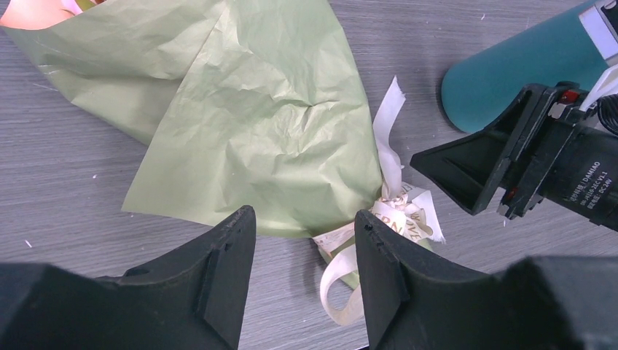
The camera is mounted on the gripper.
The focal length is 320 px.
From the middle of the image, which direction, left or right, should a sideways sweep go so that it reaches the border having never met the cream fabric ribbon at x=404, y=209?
left
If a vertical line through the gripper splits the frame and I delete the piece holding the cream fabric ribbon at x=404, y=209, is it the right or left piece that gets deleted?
right
